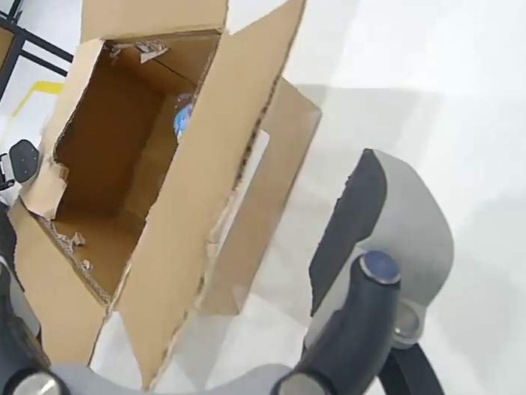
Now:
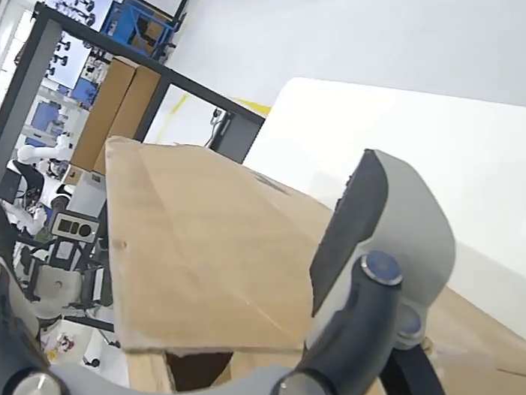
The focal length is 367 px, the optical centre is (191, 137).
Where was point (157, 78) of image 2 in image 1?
[10, 39]
